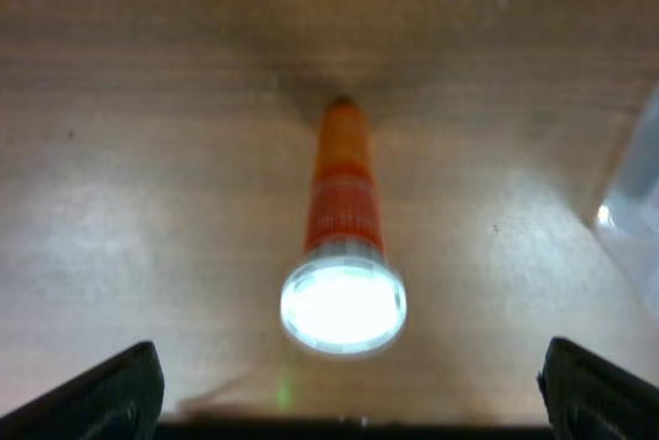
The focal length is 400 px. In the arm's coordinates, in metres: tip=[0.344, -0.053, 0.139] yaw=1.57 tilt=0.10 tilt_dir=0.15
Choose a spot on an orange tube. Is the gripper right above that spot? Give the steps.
Orange tube: at (343, 207)
Going straight down, the gripper lands at: (352, 304)
Offset right in the picture ≈ -0.003 m
Offset up in the picture ≈ 0.014 m
Picture right, in the arm's axes = (cos(yaw), sin(yaw)) = (cos(1.57), sin(1.57)) = (0.001, 1.000)
Picture up, in the arm's axes = (-sin(yaw), cos(yaw)) = (-1.000, 0.001)
Move = offset right * picture right + offset up * picture up = -0.003 * (0.001, 1.000) + 0.014 * (-1.000, 0.001) = (-0.014, -0.003) m
Goal = tip + move = (0.344, -0.053) + (-0.014, -0.003) = (0.330, -0.056) m
Length of the move = sqrt((-0.014)^2 + (-0.003)^2) = 0.014 m
Lined up (within 0.02 m)? 0.014 < 0.02, so yes
